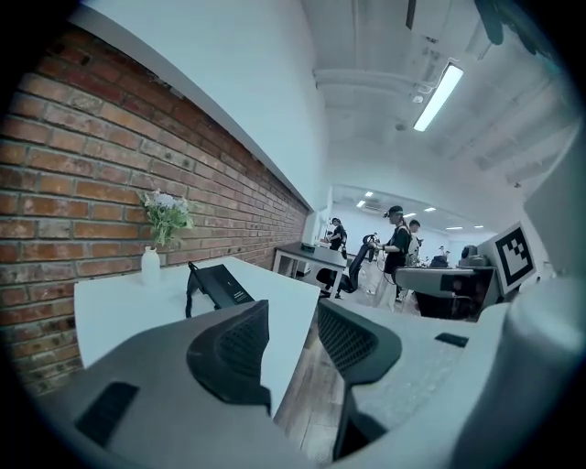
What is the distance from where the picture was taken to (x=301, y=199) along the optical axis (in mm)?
1872

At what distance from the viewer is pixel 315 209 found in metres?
2.721

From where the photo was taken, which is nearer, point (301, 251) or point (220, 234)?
point (220, 234)

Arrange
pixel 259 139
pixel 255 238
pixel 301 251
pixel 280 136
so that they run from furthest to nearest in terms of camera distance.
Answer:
pixel 301 251 → pixel 255 238 → pixel 280 136 → pixel 259 139

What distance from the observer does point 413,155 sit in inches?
81.90

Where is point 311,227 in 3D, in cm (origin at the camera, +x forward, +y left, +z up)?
(285.5, -36.6, 12.0)

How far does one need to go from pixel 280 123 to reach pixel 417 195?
2.881 m

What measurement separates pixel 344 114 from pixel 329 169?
1083 millimetres

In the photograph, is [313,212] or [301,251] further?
[313,212]

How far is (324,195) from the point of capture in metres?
2.767

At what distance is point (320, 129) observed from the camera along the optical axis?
1.764 m

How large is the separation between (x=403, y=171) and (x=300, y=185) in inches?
91.34

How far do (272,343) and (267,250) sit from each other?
1.159 metres

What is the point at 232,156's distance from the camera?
683 millimetres

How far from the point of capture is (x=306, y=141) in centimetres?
134.2

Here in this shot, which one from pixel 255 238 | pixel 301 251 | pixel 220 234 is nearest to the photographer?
pixel 220 234

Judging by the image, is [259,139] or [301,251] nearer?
[259,139]

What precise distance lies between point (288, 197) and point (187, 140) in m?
1.281

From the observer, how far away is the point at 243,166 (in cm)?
79.2

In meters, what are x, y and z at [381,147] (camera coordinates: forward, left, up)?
(2.291, -1.783, 1.753)

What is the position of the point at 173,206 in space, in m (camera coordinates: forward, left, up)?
(0.362, 0.392, 0.087)

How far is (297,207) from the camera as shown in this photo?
207.6 cm

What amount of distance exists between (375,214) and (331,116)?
11.351 feet
